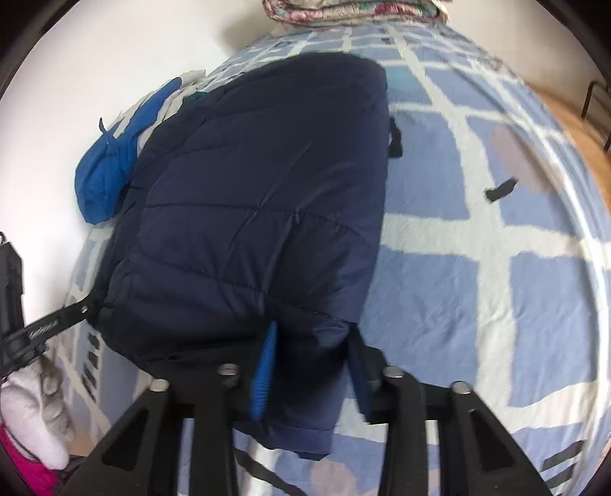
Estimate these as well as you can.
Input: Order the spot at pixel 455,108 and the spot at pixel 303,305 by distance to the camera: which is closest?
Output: The spot at pixel 303,305.
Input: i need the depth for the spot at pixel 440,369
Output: 124 mm.
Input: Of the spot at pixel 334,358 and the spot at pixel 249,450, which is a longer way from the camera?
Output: The spot at pixel 249,450.
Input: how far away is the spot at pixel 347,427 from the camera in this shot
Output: 124 mm.
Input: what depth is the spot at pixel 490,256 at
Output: 140 mm.
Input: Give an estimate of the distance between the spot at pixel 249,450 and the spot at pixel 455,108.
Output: 423 mm.
